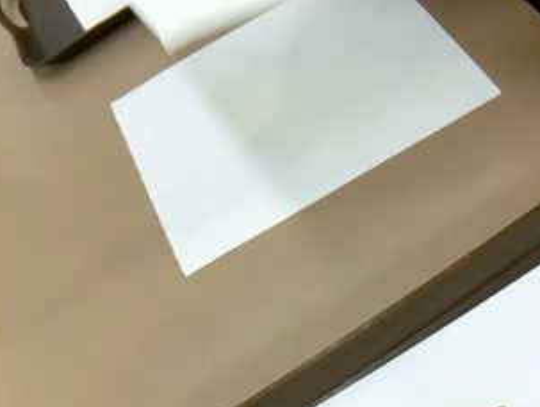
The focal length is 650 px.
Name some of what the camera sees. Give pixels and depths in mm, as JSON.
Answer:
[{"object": "table", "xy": [52, 249], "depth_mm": 555}]

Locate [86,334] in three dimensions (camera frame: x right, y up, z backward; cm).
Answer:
(-15.2, -10.6, -50.8)

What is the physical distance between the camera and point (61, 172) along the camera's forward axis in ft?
1.945

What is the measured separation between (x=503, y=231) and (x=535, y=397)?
0.375ft

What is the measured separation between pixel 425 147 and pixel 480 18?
14.4cm

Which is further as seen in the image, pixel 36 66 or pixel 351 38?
pixel 36 66

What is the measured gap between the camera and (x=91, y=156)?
1.935 ft

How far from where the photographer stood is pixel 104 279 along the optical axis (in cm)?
52.6

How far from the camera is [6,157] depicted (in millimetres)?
625

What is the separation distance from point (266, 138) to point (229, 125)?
1.54 inches

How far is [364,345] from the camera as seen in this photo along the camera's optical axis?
420 mm

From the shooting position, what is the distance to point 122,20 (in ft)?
2.161

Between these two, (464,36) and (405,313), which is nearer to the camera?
(405,313)

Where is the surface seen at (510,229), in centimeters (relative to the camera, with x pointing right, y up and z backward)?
(16.4, -1.7, -41.7)

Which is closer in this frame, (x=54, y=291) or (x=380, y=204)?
(x=380, y=204)

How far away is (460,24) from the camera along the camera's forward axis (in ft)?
1.775

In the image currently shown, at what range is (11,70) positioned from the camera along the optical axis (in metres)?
0.687

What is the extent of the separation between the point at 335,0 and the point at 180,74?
0.535 ft
